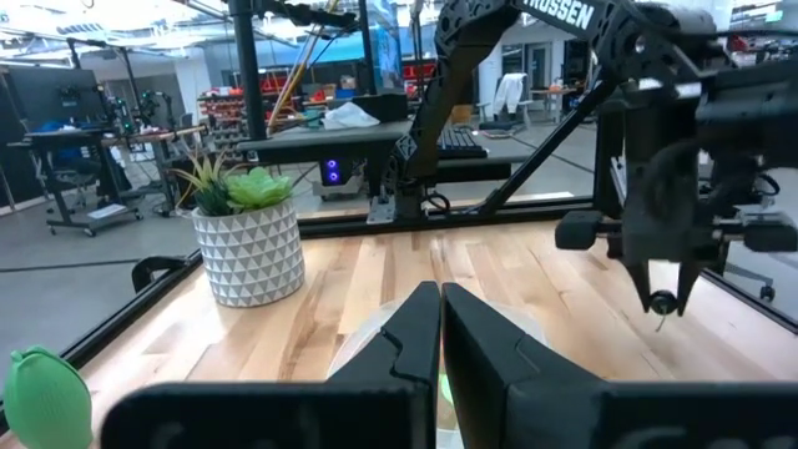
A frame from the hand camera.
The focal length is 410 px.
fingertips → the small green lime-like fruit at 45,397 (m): 0.365
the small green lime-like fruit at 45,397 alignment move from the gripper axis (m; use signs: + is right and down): [-0.286, 0.172]
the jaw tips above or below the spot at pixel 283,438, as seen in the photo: above
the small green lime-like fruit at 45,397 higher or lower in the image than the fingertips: lower
